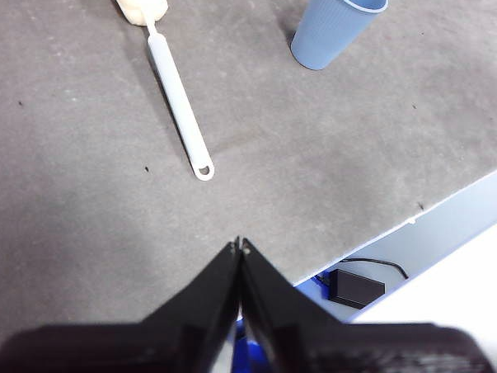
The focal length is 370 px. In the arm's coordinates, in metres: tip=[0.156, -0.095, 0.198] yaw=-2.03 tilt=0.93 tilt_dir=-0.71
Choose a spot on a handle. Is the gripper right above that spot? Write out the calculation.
Handle: at (179, 102)
Where the gripper would land: (160, 340)
Error right in the image: about -0.006 m, ignoring height (the point only appears right of the landing spot because of the viewpoint)
Error up in the image: about 0.215 m
Image right, in the arm's axes = (cos(yaw), sin(yaw)) = (cos(-2.03), sin(-2.03)) = (-0.443, -0.896)
Image up, in the arm's axes = (-sin(yaw), cos(yaw)) = (0.896, -0.443)
Move = error right * image right + error up * image up = -0.006 * (-0.443, -0.896) + 0.215 * (0.896, -0.443) = (0.195, -0.090) m
Goal = tip + move = (0.156, -0.095) + (0.195, -0.090) = (0.351, -0.185) m
Distance to move = sqrt(0.195^2 + (-0.090)^2) = 0.215 m
Lined up (within 0.02 m)? 0.215 >= 0.02, so no
